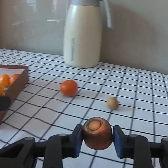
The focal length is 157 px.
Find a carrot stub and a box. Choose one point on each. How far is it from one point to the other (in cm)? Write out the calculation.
Carrot stub: at (97, 134), depth ≈ 13.0 cm
Box: at (18, 83), depth ≈ 34.9 cm
Difference in the image plane ≈ 20.4 cm
Depth difference = 34.9 − 13.0 = 21.9 cm
Distance = √(difference in the image plane² + depth difference²) = √(20.4² + 21.9²) = 29.9 cm
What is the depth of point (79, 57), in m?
0.526
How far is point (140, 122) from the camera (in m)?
0.314
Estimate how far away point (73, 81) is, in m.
0.373
